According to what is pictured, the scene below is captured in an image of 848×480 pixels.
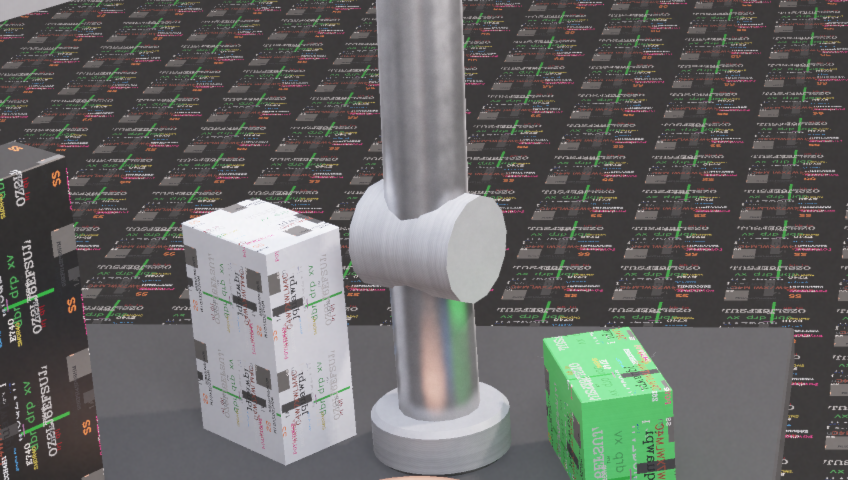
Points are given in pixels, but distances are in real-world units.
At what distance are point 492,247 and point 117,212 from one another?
2.46 m

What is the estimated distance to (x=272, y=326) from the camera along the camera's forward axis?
1.92 meters

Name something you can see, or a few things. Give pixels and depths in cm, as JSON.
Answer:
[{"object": "box", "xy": [270, 329], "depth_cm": 191.8}]

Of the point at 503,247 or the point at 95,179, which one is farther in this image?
the point at 95,179

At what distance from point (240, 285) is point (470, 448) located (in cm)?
19.7

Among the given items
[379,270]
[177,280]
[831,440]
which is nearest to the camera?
[379,270]

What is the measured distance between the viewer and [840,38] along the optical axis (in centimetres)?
489.1

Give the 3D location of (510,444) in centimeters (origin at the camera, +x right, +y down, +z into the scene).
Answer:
(6.1, 14.5, 195.1)

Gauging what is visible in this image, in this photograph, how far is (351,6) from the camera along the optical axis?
5291 millimetres

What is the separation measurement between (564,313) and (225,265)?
1.90m

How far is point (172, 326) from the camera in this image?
7.249ft

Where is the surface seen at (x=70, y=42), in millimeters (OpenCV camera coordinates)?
(-665, -372, 5194)

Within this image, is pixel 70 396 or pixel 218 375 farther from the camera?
pixel 218 375

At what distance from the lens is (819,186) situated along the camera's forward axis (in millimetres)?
4203

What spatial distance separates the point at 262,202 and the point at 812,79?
2815 millimetres

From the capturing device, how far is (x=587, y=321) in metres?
3.77

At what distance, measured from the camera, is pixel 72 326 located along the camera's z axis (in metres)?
1.77

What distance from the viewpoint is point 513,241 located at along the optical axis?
4.08 metres
